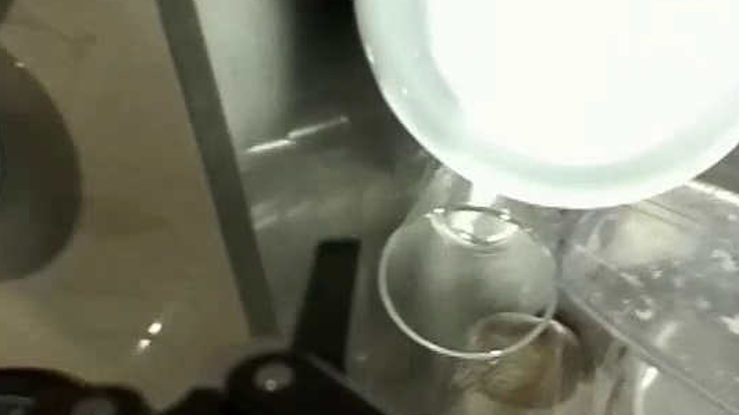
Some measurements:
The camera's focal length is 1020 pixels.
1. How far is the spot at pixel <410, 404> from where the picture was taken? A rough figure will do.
It's about 49 centimeters away.
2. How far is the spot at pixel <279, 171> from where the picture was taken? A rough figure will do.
It's about 35 centimeters away.
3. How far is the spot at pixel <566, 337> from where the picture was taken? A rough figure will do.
It's about 50 centimeters away.
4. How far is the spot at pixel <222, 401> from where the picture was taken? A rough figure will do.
It's about 11 centimeters away.
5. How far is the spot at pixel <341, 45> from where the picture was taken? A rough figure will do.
It's about 41 centimeters away.
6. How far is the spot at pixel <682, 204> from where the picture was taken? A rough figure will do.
It's about 41 centimeters away.
